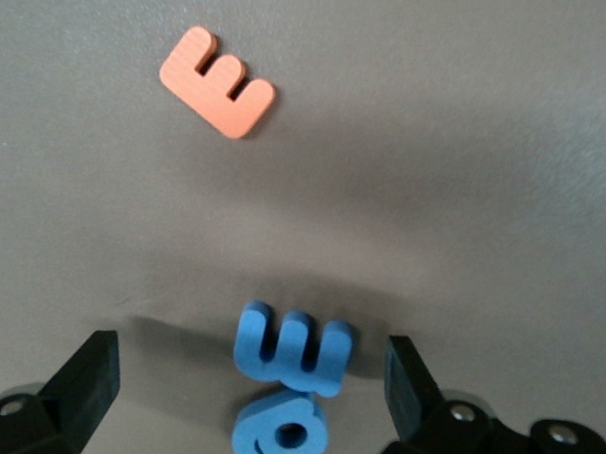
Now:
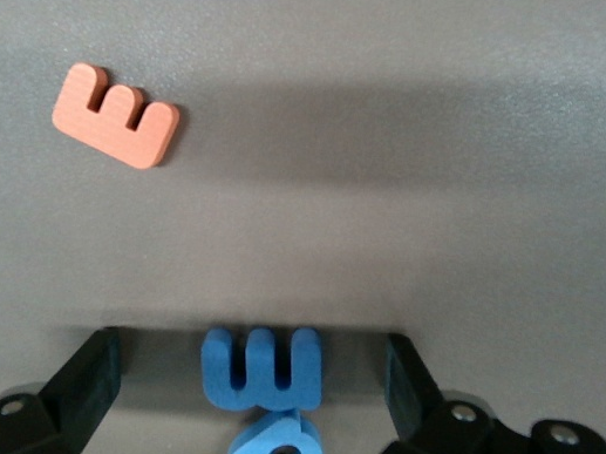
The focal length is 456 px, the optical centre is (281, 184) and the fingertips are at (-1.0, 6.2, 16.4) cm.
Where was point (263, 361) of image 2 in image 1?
[295, 342]
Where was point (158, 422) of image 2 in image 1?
[182, 372]
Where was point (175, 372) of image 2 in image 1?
[209, 331]
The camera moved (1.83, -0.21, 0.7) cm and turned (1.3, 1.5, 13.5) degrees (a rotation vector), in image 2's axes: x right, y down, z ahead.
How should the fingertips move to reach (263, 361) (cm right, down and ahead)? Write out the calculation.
In image 1: (295, 342)
Lens distortion: small
With the camera's turn undone = (295, 342) rotated by (-1.3, -1.5, -13.5) degrees = (321, 347)
Shift in x = 321 - 263 = 58 px
Pixels from centre = 321 - 281 = 40 px
Depth = (focal length × move right - pixels from centre × move ahead) / shift = (456 × 1.83 - 40 × 0.7) / 58 = (834.48 - 28) / 58 = 806.48 / 58 = 13.9 cm
Right of the camera = (x - centre x) × depth / focal length = (263 - 281) × 13.9 / 456 = -0.5 cm
Down from the camera = (y - centre y) × depth / focal length = (361 - 184) × 13.9 / 456 = 5.4 cm
Offset = (right, down, depth) - fingertips = (-0.5, 5.4, 13.9) - (-1.0, 6.2, 16.4) = (0.5, -0.8, -2.5) cm
Between the fingers? maybe
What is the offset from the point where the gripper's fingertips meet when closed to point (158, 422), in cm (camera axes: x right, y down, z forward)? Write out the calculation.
In image 1: (182, 372)
Lens distortion: small
With the camera's turn undone = (182, 372) rotated by (-1.3, -1.5, -13.5) degrees = (217, 405)
Shift in x = 217 - 158 = 59 px
Pixels from centre = 217 - 281 = -64 px
Depth = (focal length × move right - pixels from centre × move ahead) / shift = (456 × 1.83 - (-64) × 0.7) / 59 = (834.48 - (-44.8)) / 59 = 879.28 / 59 = 14.9 cm
Right of the camera = (x - centre x) × depth / focal length = (158 - 281) × 14.9 / 456 = -4.0 cm
Down from the camera = (y - centre y) × depth / focal length = (422 - 184) × 14.9 / 456 = 7.8 cm
Offset = (right, down, depth) - fingertips = (-4.0, 7.8, 14.9) - (-1.0, 6.2, 16.4) = (-3.0, 1.6, -1.5) cm
Between the fingers? maybe
